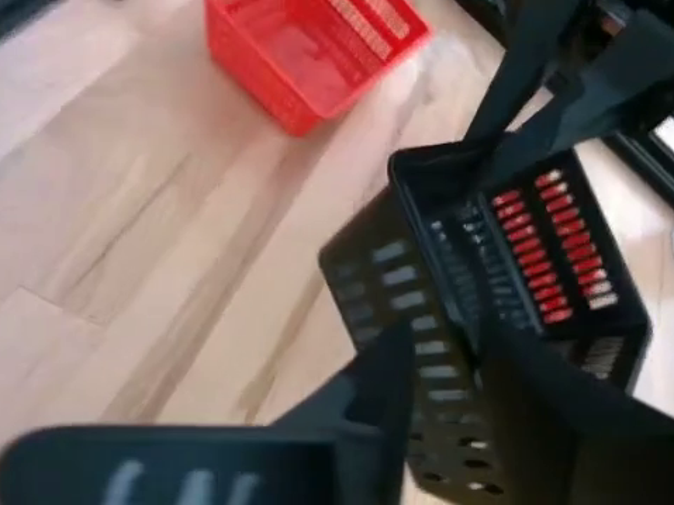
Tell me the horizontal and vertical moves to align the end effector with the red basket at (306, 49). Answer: Left 8.7 centimeters, then up 8.3 centimeters
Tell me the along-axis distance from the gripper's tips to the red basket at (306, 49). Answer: 30.8 centimeters
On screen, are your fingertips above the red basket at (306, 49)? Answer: No
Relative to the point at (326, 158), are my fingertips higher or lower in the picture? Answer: Lower
